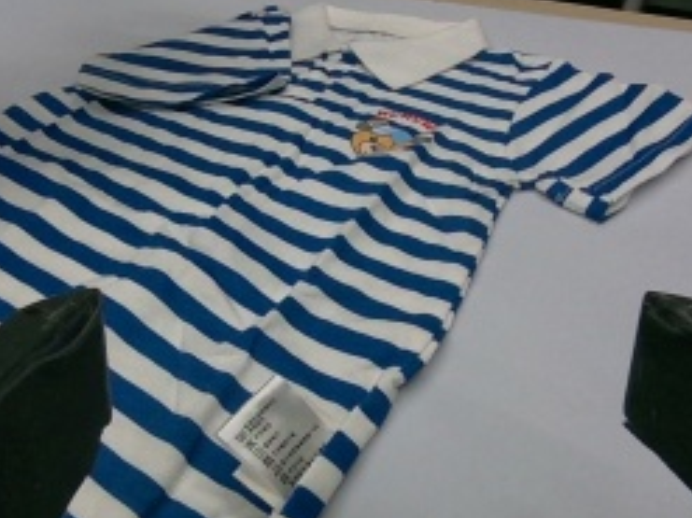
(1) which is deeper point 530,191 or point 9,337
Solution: point 530,191
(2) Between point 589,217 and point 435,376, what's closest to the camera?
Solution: point 435,376
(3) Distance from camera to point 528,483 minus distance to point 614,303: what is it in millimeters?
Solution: -51
